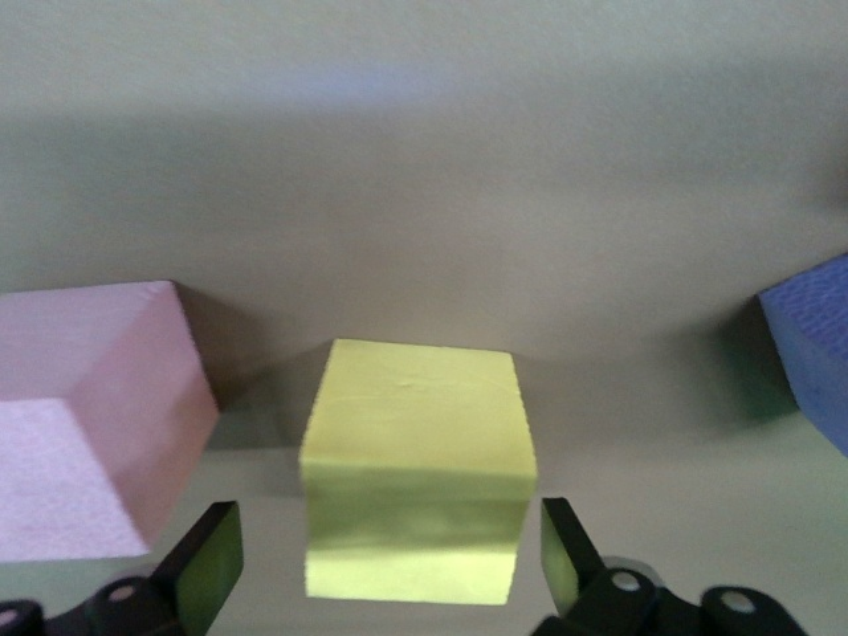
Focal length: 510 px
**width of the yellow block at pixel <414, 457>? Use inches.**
roughly 2.4 inches

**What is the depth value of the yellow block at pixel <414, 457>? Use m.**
roughly 0.133 meters

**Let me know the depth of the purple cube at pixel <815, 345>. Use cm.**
roughly 14.8 centimeters

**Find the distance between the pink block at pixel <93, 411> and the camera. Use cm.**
roughly 12.8 centimeters

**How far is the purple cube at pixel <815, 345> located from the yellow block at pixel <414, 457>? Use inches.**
roughly 4.8 inches

